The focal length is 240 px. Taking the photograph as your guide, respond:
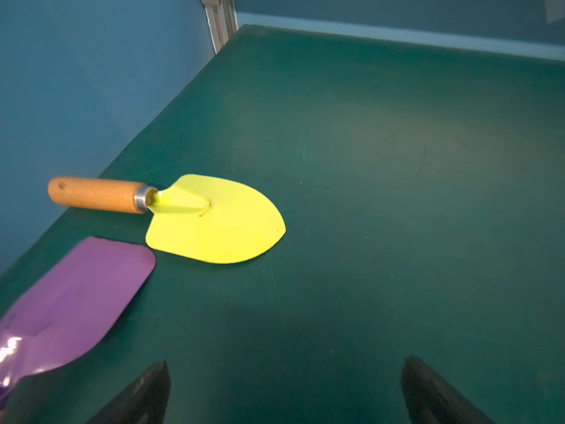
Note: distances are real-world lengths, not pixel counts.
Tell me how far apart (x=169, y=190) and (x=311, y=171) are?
123mm

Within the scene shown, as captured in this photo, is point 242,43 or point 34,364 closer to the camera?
point 34,364

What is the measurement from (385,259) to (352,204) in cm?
4.8

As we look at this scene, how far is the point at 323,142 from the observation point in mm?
237

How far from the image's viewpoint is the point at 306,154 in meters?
0.229

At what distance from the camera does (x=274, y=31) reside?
0.384 m

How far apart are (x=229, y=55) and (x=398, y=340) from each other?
0.377 m

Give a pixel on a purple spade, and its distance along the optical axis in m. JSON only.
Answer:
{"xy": [70, 304], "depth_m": 0.146}

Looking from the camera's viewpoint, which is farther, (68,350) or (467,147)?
(467,147)

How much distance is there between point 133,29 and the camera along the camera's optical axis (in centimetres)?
29.7

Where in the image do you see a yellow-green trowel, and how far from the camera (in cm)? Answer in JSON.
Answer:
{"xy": [216, 223], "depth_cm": 18.3}

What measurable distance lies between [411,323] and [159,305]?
161 mm

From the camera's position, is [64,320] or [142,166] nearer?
[64,320]

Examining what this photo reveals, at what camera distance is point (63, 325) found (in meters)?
0.138

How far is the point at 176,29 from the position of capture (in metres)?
0.346

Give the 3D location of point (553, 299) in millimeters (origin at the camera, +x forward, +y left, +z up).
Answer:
(147, -173, -52)

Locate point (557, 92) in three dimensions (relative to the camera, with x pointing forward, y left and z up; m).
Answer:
(0.271, -0.299, 0.121)

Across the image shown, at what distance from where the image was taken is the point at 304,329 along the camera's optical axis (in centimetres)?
14.1

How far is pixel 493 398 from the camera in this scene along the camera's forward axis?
0.386 feet
